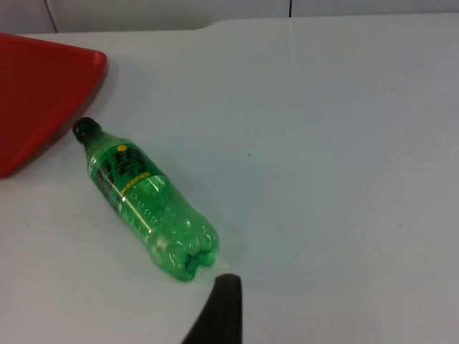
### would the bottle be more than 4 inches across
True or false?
false

